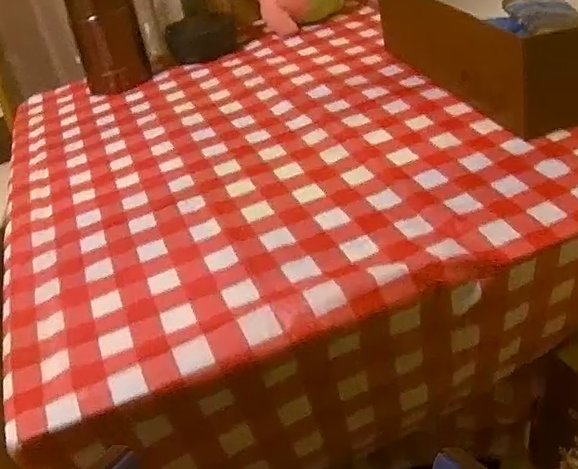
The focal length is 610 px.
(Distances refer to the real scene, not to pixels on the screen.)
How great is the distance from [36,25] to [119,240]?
1.456m

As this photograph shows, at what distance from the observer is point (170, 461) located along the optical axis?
47.5 cm

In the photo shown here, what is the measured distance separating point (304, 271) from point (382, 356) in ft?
0.312

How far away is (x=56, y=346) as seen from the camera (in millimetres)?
486

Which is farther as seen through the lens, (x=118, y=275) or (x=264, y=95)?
(x=264, y=95)

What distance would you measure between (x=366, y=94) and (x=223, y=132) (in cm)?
18.7

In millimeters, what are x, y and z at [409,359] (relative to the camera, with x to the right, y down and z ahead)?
(103, 105, 511)

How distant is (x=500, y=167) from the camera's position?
58.3 cm

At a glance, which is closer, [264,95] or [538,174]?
[538,174]

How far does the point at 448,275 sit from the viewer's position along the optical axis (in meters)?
0.470

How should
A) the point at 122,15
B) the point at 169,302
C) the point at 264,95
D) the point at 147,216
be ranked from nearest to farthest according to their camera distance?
the point at 169,302
the point at 147,216
the point at 264,95
the point at 122,15

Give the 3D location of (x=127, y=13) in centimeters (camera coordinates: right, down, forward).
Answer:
(-25.4, -35.9, 92.3)

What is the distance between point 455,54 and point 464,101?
0.193ft

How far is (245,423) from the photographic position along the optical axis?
48.6 centimetres

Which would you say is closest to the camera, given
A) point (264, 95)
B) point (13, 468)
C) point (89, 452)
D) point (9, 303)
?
point (89, 452)

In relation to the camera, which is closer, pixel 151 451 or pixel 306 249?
pixel 151 451

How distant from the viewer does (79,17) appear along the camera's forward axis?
0.896 meters

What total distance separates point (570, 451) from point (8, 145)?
5.807 feet

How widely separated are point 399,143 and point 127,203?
0.994 feet

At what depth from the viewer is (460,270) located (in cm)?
47.2

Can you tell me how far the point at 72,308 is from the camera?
20.64 inches

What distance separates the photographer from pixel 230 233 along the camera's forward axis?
57.5cm

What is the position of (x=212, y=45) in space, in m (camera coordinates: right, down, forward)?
(-0.124, -0.315, 0.981)
